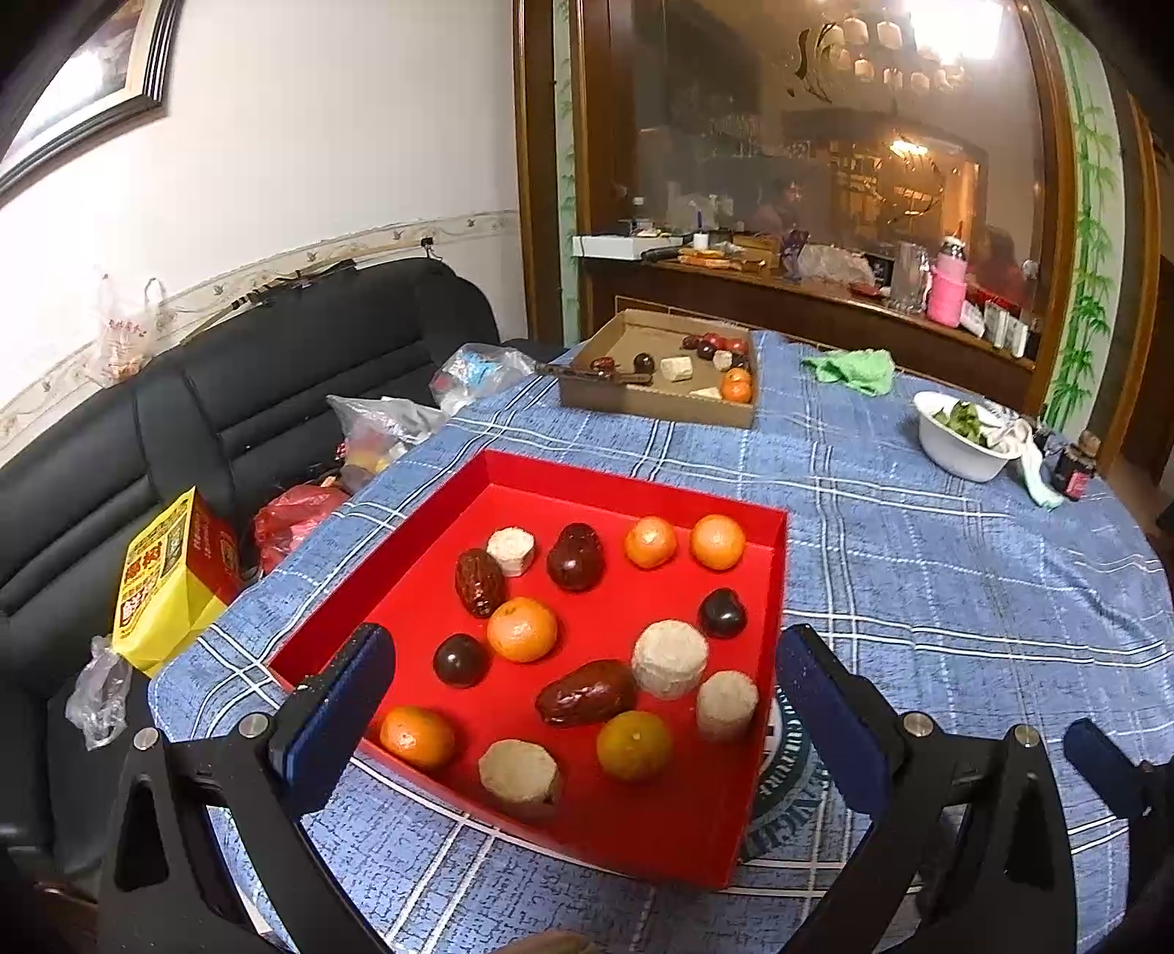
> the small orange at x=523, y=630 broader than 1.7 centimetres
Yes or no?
Yes.
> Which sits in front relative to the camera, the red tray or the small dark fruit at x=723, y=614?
The red tray.
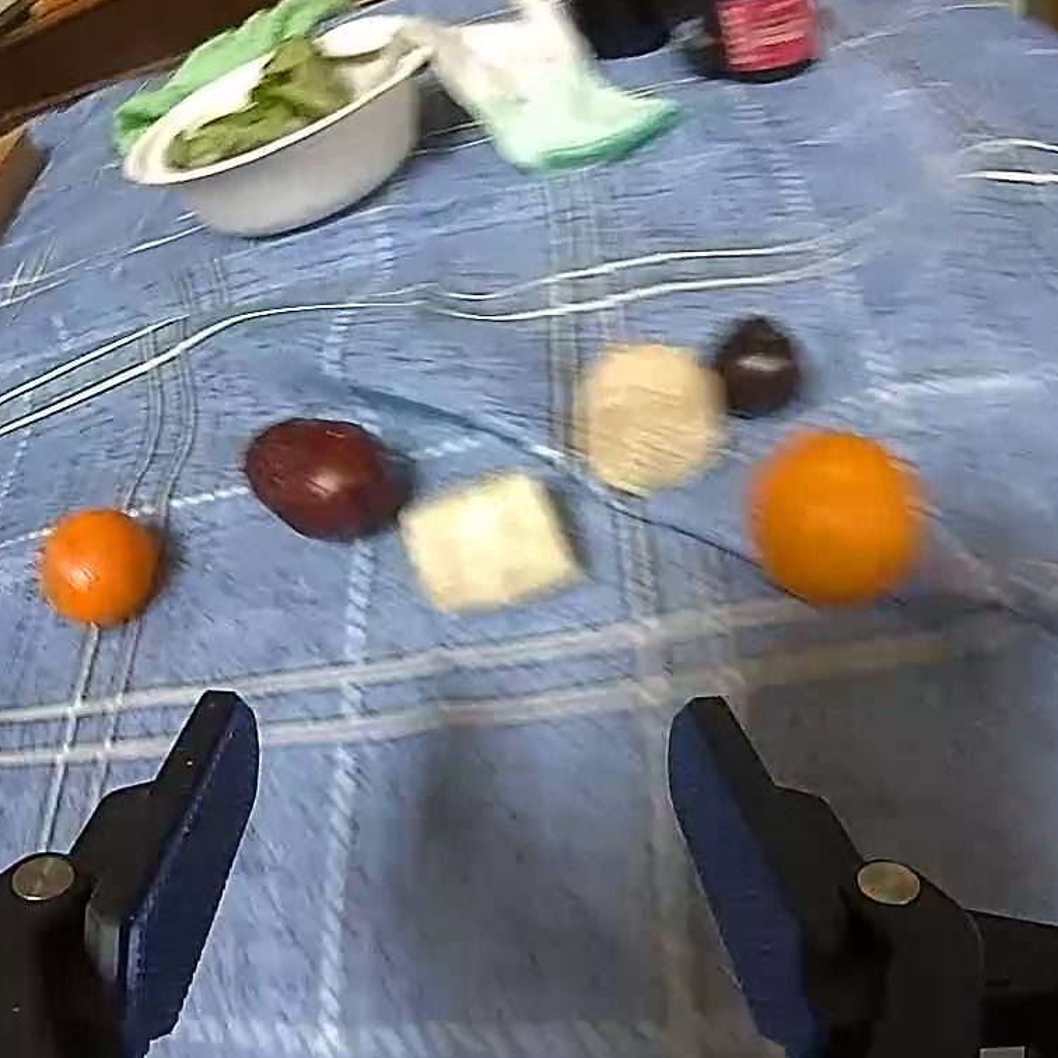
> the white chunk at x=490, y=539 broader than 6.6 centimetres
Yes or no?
No.
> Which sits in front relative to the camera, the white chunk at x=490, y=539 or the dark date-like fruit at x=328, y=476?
The white chunk.
